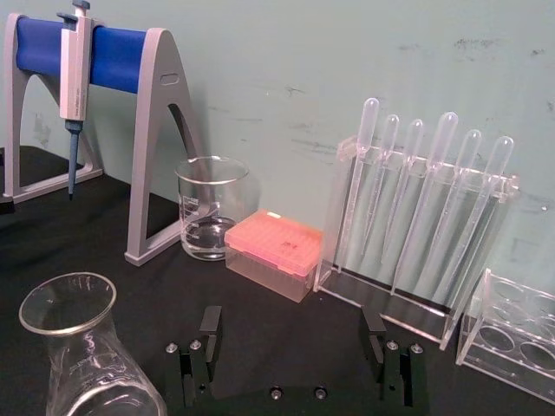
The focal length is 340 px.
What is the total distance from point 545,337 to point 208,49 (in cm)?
48.5

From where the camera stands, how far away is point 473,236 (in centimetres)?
35.8

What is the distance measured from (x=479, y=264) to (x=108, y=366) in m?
0.32

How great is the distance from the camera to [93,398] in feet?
0.61

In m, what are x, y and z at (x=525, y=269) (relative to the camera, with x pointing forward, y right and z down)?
(0.351, 0.259, 0.063)

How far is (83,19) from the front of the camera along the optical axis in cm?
38.6

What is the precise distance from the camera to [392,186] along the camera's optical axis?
1.265ft

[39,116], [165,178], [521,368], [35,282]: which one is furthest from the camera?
[39,116]

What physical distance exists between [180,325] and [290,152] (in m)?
0.24

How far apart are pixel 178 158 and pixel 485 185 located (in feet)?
1.39

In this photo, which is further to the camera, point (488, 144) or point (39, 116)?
point (39, 116)

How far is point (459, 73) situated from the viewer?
31.3cm

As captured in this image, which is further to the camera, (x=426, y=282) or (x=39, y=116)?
(x=39, y=116)

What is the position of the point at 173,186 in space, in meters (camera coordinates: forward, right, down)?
(0.577, -0.171, -0.036)

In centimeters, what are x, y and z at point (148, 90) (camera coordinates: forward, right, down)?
(37.2, -13.9, -12.9)

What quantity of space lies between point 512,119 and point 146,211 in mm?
398

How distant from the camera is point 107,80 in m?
0.41

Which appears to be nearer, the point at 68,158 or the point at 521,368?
the point at 521,368

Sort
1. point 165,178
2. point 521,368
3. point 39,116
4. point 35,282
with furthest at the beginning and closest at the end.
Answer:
1. point 39,116
2. point 165,178
3. point 35,282
4. point 521,368

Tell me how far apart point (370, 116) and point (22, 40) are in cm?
49.0

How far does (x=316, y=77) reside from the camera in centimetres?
38.4

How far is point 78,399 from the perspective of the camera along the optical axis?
7.24 inches

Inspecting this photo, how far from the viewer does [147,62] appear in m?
0.37
